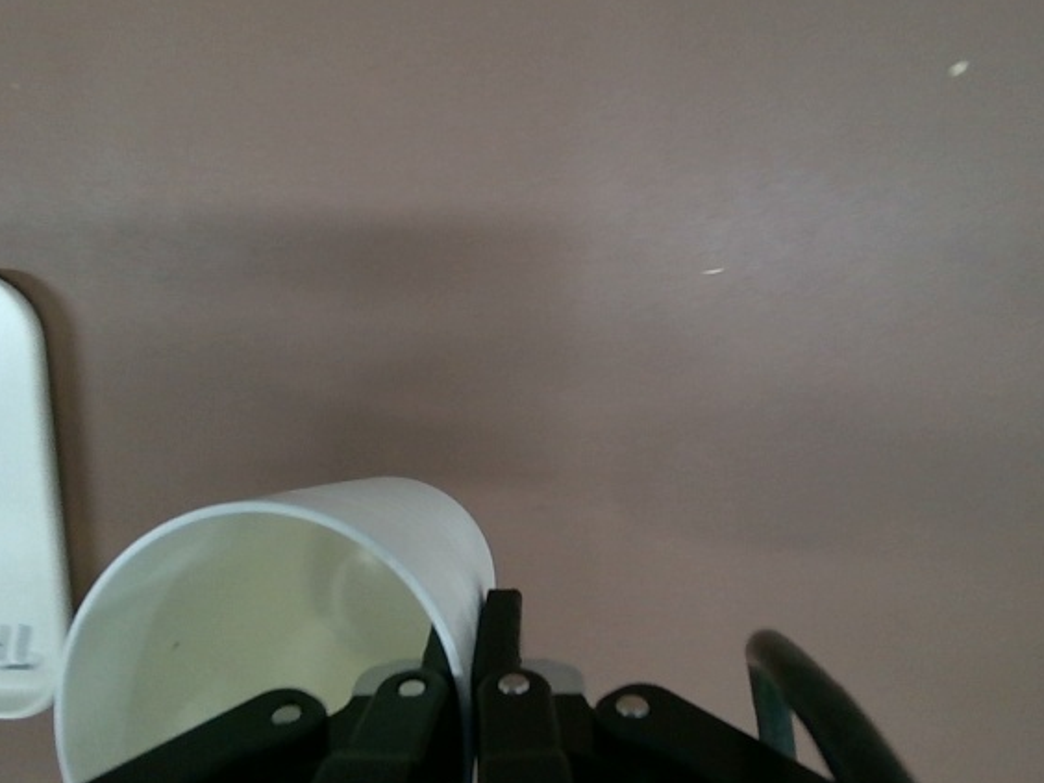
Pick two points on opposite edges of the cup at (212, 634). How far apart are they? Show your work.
Real size ≈ 7.9 cm
Edges: (65, 650), (481, 605)
Apparent size = √((481 - 65)² + (650 - 605)²) = 418 px
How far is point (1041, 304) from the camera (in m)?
0.304
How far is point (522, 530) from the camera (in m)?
0.333
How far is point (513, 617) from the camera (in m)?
0.145
